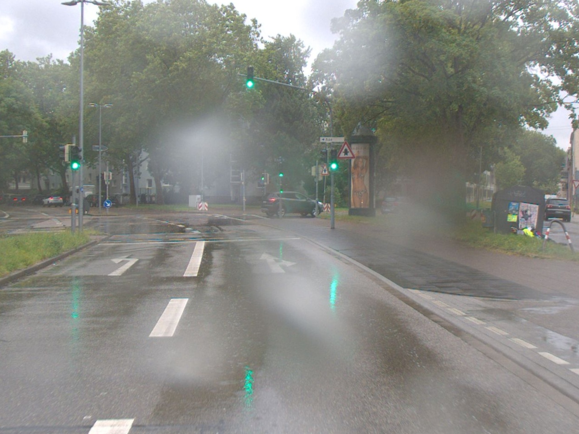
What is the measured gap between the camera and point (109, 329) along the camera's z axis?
28.0 feet

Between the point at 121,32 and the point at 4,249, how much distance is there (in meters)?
63.9

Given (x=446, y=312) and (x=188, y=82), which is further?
(x=188, y=82)

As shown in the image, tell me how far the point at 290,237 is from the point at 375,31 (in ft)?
25.2

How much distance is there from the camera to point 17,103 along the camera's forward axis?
65894mm

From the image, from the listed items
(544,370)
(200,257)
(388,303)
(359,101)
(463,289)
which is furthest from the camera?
(359,101)

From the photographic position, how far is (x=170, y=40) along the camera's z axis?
220 ft

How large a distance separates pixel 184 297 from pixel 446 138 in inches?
790

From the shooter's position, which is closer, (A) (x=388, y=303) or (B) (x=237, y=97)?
(A) (x=388, y=303)

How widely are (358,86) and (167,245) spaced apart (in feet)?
38.3

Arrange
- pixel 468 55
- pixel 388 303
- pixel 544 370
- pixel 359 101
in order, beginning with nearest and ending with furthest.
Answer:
1. pixel 544 370
2. pixel 388 303
3. pixel 468 55
4. pixel 359 101

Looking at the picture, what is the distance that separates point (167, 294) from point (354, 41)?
16785 millimetres

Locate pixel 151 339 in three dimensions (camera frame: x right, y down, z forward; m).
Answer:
(-1.46, 1.24, 7.96)

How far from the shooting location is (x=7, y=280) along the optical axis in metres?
13.0

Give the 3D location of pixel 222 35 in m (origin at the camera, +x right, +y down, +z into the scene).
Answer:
(-6.09, -15.72, 66.89)

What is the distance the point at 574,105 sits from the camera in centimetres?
2879

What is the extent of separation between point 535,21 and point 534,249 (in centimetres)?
1166

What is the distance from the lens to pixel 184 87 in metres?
65.8

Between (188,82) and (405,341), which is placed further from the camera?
(188,82)

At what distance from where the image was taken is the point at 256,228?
32822 millimetres

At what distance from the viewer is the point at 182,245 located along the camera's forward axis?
2274 cm

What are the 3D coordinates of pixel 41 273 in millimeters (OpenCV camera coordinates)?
(-4897, 1073, 14767)

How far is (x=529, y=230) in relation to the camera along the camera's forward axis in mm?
24180
